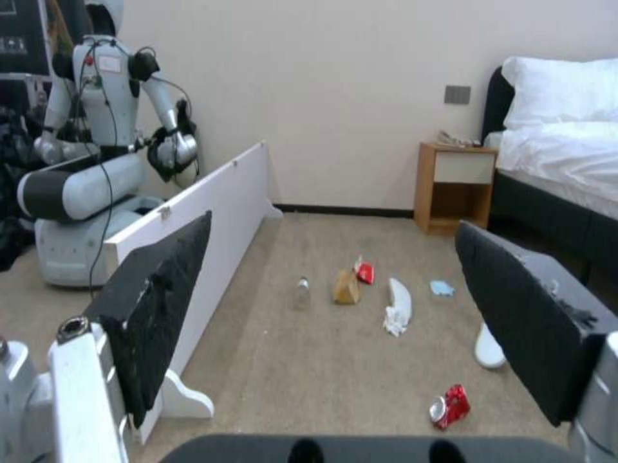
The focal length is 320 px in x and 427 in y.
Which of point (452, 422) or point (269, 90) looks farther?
point (269, 90)

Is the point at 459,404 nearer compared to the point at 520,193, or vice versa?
the point at 459,404

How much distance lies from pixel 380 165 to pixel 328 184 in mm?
395

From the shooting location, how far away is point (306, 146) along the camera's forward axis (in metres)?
2.318

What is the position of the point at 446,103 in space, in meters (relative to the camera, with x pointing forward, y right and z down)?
(2.227, 0.977, -0.678)

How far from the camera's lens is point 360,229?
2.166 m

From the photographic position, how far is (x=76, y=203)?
4.102 ft

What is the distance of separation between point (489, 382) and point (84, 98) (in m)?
1.909

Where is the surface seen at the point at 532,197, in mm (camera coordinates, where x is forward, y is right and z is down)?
(1674, 1195, -133)

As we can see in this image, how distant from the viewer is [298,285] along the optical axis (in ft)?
4.556

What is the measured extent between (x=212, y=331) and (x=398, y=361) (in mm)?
677

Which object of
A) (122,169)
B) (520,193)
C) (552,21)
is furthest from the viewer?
(552,21)

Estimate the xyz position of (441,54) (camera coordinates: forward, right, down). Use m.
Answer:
(2.152, 0.914, -0.912)

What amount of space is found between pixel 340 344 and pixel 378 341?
0.147 meters

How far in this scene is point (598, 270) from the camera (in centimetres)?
134.2

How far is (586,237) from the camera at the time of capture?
4.445ft

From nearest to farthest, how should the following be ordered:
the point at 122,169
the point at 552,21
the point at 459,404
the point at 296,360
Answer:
the point at 459,404 → the point at 296,360 → the point at 122,169 → the point at 552,21

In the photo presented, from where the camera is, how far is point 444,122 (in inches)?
88.74

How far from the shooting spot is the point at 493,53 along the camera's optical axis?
2138 mm

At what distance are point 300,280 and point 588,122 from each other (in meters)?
1.831

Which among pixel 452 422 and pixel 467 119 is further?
pixel 467 119

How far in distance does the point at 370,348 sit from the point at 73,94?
67.31 inches

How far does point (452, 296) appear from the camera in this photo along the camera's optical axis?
145.1cm
